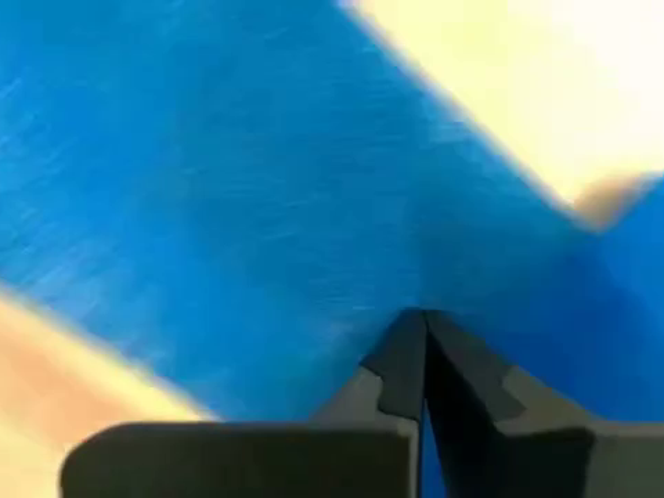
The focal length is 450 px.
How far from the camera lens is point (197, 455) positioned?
0.037m

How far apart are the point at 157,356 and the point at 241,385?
0.085 ft

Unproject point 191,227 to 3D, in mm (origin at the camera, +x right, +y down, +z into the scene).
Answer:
(-35, -5, 119)

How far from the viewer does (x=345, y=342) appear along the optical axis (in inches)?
4.69

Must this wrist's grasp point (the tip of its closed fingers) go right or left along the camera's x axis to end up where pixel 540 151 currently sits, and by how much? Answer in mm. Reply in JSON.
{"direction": "right", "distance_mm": 23}

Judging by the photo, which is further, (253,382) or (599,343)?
(253,382)

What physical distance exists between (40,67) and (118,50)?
0.020 meters

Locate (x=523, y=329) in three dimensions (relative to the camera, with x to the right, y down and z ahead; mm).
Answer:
(48, 20, 107)

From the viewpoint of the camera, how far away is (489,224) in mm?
103

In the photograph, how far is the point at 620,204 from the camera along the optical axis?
9.3cm

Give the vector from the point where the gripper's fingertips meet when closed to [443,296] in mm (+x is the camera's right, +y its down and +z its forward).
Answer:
(5, -7, 3)

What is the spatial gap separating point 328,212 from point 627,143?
0.226 feet

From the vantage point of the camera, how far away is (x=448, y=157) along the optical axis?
0.331 ft

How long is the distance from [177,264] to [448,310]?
7.2cm

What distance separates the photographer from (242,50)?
0.105m

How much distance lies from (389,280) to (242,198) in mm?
42

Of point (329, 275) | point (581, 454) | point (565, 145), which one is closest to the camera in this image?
point (581, 454)

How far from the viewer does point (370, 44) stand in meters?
0.098

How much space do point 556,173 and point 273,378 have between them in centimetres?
9.1

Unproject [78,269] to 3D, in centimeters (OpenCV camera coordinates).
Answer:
(-6.9, 0.6, 13.1)

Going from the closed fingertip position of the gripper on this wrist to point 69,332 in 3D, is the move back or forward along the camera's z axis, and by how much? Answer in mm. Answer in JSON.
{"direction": "forward", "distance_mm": 27}

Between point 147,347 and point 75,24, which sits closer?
point 75,24

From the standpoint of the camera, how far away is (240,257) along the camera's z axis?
11.9 centimetres

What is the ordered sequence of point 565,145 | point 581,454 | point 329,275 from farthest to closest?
point 329,275 > point 565,145 > point 581,454

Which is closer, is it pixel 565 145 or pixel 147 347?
pixel 565 145

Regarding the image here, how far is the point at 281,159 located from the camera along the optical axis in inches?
4.31

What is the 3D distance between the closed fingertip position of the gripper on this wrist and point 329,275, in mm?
27
